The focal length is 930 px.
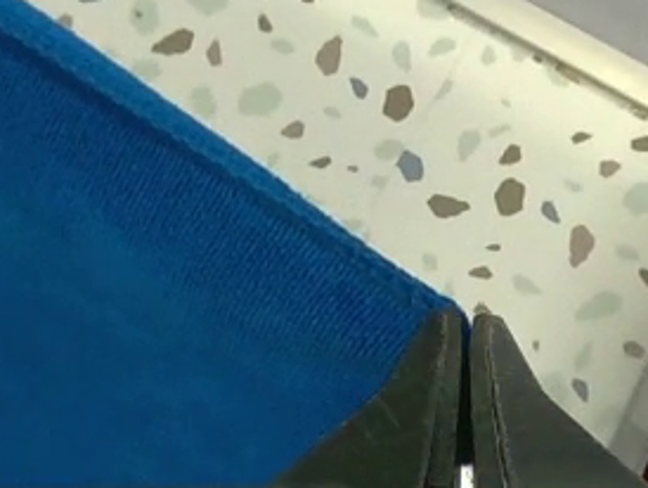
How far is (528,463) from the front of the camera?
0.277ft

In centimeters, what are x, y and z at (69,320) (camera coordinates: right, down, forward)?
(-5.9, 1.8, 23.2)

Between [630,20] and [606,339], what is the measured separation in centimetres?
15.4

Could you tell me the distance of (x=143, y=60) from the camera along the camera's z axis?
0.461m

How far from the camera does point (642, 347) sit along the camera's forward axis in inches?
16.70

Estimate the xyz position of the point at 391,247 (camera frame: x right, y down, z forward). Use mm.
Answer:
(32, 2, 438)

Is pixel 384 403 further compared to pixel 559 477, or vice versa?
pixel 384 403

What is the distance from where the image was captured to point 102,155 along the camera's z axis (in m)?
0.204

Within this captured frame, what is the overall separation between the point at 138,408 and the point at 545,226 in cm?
26.0

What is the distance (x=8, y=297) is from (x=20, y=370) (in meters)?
0.020

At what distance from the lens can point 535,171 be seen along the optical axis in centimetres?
44.4

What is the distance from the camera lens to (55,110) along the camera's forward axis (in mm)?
208

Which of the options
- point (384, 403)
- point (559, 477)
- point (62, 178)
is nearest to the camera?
point (559, 477)

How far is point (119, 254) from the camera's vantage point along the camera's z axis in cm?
21.4

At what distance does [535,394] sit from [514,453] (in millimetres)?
19

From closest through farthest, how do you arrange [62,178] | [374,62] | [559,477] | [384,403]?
[559,477] → [384,403] → [62,178] → [374,62]

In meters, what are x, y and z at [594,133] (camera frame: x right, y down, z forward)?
(0.134, -0.055, 0.448)

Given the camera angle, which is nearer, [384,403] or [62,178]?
[384,403]

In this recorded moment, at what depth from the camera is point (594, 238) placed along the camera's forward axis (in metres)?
0.436

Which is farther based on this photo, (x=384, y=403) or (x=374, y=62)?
(x=374, y=62)

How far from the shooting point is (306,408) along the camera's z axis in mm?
197

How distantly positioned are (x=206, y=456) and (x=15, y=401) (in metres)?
0.057

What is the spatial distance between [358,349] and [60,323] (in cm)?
8.9
